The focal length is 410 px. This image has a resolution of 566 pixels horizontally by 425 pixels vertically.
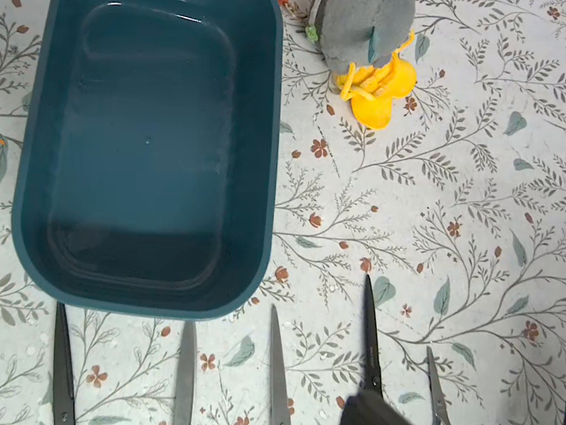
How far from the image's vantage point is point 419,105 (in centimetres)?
41.8

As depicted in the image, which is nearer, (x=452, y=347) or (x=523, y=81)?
(x=452, y=347)

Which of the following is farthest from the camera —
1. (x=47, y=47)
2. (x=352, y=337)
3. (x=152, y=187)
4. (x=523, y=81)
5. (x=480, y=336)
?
(x=523, y=81)

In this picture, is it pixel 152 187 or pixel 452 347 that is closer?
pixel 152 187

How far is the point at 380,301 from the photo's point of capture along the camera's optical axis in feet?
1.23

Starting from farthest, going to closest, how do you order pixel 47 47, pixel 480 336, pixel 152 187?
pixel 480 336 → pixel 152 187 → pixel 47 47

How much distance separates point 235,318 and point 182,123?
150mm

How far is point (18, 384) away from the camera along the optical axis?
251 millimetres

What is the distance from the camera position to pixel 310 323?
0.35 metres

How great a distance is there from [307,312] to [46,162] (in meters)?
0.23

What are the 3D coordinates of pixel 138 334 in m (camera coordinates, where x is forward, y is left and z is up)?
(0.290, 0.107, -0.084)

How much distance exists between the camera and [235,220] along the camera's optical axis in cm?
32.2

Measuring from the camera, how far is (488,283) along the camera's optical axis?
1.380 ft

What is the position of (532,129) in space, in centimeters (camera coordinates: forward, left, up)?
(46.6, -22.7, 7.8)

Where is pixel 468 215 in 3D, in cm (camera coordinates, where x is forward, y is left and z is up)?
(42.2, -15.5, 0.0)

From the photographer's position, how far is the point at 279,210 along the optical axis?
0.35 meters

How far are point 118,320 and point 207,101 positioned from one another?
0.583 ft

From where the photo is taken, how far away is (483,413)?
40.1 centimetres

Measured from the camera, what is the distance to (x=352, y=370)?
0.36 metres

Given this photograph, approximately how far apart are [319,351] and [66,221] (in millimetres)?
218

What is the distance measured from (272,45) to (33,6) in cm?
19.1

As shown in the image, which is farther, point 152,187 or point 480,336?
point 480,336

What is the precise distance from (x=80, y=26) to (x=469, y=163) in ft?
1.19
